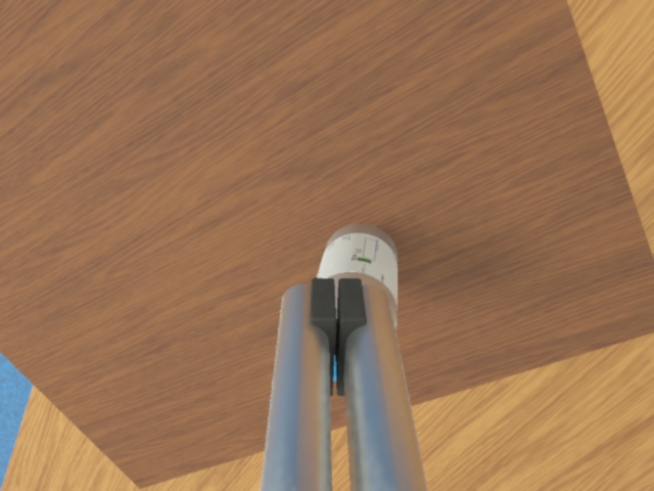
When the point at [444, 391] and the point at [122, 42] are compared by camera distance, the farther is the point at [444, 391].
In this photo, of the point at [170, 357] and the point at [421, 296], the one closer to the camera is the point at [421, 296].
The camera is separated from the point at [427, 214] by 12 inches.
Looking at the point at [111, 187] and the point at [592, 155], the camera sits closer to the point at [592, 155].
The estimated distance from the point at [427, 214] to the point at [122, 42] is 9 inches.
